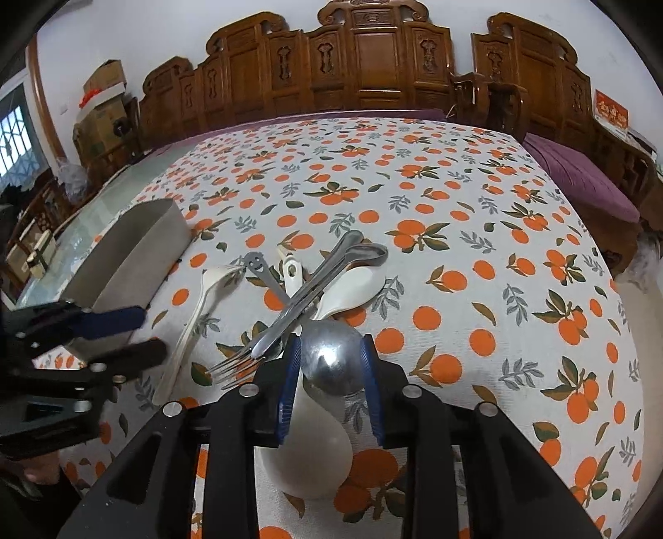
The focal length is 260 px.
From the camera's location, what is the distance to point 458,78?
0.586 meters

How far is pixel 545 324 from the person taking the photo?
0.484ft

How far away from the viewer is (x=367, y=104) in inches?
38.50

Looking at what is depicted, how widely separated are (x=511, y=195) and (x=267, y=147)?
440 millimetres

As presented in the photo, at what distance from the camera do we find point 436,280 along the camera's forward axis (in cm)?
19.1

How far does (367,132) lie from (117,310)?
0.489m

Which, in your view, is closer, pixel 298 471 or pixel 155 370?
pixel 298 471

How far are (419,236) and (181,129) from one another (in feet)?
5.902

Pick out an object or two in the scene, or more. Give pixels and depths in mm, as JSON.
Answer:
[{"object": "steel spoon", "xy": [332, 361], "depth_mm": 148}, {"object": "white spoon", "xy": [307, 448], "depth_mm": 112}]

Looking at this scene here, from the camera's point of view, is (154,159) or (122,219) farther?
(154,159)

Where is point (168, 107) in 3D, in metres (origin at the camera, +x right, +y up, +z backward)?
(-1.115, 1.193, -1.200)

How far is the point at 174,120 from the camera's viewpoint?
4.116 feet

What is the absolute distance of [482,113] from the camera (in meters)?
0.460

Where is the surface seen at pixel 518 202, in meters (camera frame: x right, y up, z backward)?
(0.241, 0.099, -0.250)

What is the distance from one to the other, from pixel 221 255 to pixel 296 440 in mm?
196

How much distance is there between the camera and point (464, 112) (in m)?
0.613

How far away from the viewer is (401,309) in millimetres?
180

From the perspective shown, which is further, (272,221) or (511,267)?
(272,221)
